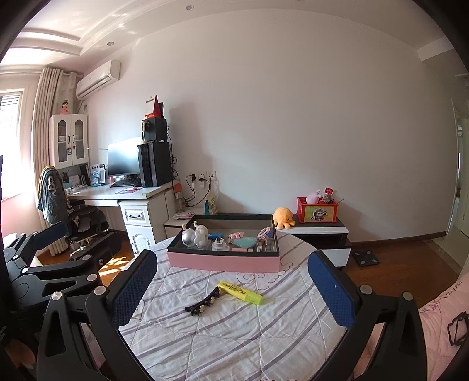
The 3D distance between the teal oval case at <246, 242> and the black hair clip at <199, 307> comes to 23.0 cm.
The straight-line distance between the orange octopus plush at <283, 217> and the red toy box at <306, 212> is 21.6 cm.
